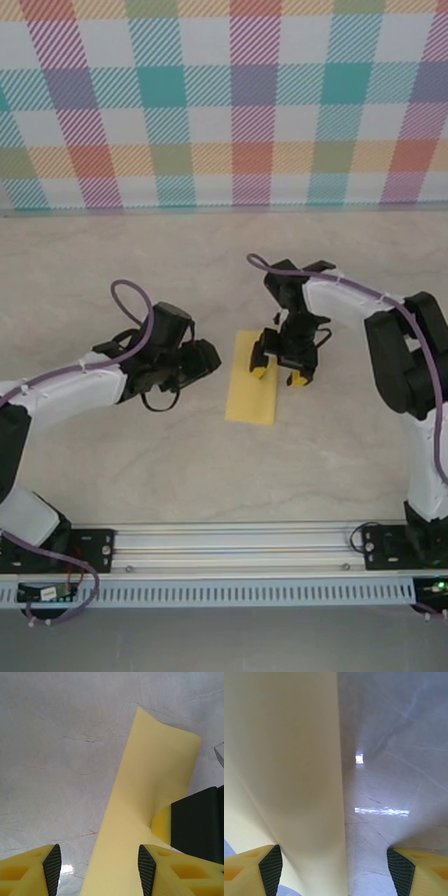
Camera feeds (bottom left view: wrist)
Measure how far pixel (36, 779) and the paper at (147, 779) are from each other. Measure in centimetres. A rough figure will do.
Answer: about 12 centimetres
am i right that the paper at (147, 779) is further from camera than pixel (146, 883)
(yes/no)
Answer: yes
Between pixel (219, 872) and pixel (114, 732), which is at greater depth?
Answer: pixel (114, 732)
